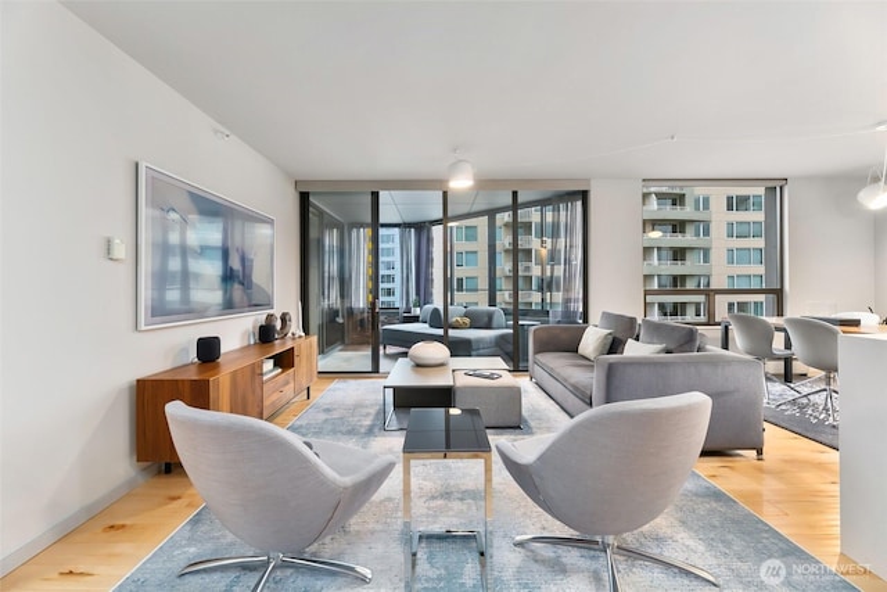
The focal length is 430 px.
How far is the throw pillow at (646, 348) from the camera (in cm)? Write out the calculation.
Edge pixels: (623, 347), (665, 347)
Actual size ~ 32.3 cm
Size in pixels = 665 - 623 = 42 px
Depth = focal length * actual size / size in pixels = 430 * 32.3 / 42 = 330.7 cm
